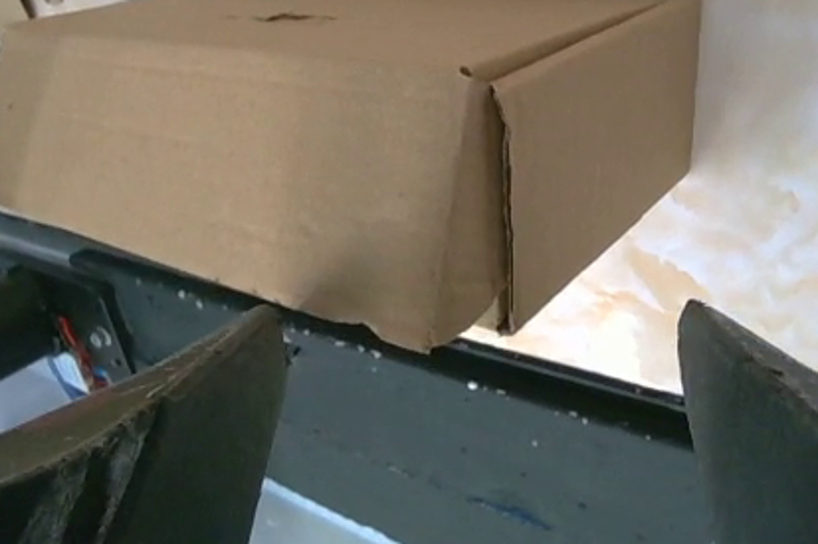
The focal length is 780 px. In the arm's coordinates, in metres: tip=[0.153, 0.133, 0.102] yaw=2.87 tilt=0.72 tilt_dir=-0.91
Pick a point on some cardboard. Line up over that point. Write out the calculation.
Cardboard: pixel (395, 159)
Spot straight below the gripper: (522, 288)
Error right in the picture ≈ -0.014 m
Error up in the picture ≈ 0.031 m
Picture right, in the arm's axes = (cos(yaw), sin(yaw)) = (cos(2.87), sin(2.87)) = (-0.963, 0.268)
Picture up, in the arm's axes = (-sin(yaw), cos(yaw)) = (-0.268, -0.963)
Move = error right × picture right + error up × picture up = -0.014 × (-0.963, 0.268) + 0.031 × (-0.268, -0.963) = (0.005, -0.034) m
Target = tip + move = (0.153, 0.133) + (0.005, -0.034) = (0.158, 0.099) m
Length of the move = √(0.005² + (-0.034)²) = 0.034 m
Lined up before moving (within 0.02 m)? 0.034 ≥ 0.02, so no
